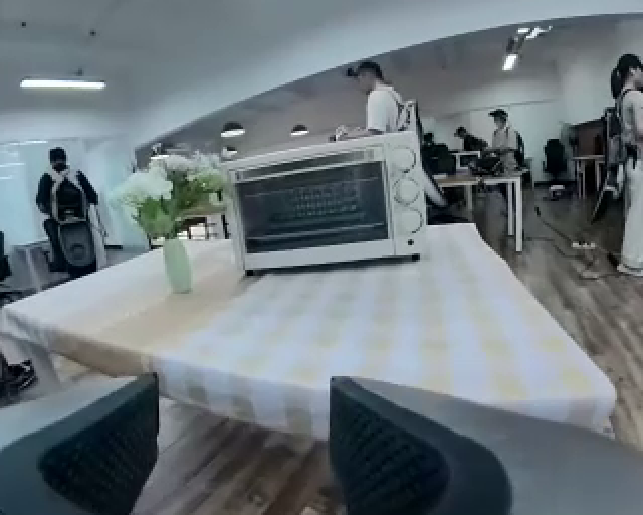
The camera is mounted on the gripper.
Question: Camera distance of the point at (73, 105)? [centimeters]
Answer: 383.3 centimetres

Question: Where in the image do you see a toaster oven, and how far from the camera (in centimeters)?
Answer: (324, 200), 68.5 centimetres

Question: Estimate the true distance between the point at (254, 204) and the point at (149, 413). [centimeters]
Answer: 63.5 centimetres

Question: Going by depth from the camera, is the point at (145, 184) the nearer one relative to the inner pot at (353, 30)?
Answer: not in view

